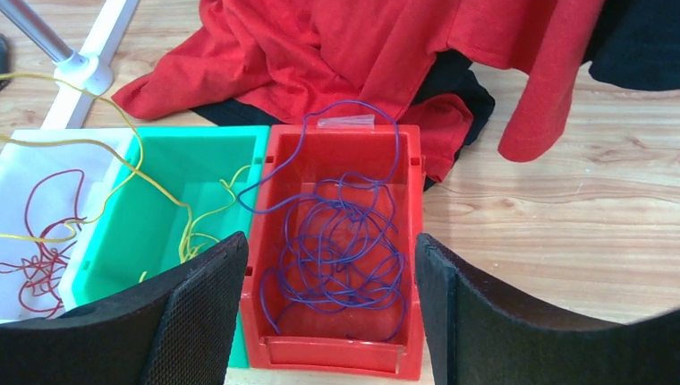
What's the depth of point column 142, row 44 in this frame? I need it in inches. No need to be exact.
About 20 in

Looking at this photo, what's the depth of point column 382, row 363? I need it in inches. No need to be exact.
About 10 in

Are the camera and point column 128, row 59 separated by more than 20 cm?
Yes

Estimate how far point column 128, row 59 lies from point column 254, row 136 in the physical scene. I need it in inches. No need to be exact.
About 12 in

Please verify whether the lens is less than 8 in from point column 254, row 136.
No

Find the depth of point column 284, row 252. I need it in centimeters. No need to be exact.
About 31 cm

